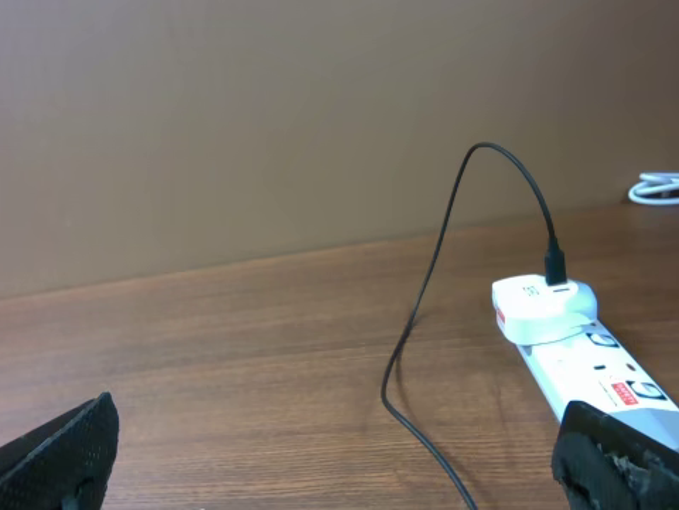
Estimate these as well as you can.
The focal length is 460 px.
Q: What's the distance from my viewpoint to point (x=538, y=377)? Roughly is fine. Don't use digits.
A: Thirty-four centimetres
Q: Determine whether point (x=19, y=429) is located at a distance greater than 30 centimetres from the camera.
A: Yes
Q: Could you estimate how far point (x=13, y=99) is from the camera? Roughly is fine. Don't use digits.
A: Fifty-eight centimetres
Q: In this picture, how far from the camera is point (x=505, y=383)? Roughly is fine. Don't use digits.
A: Thirty-five centimetres
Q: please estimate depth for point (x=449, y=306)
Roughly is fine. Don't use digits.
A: Forty-five centimetres
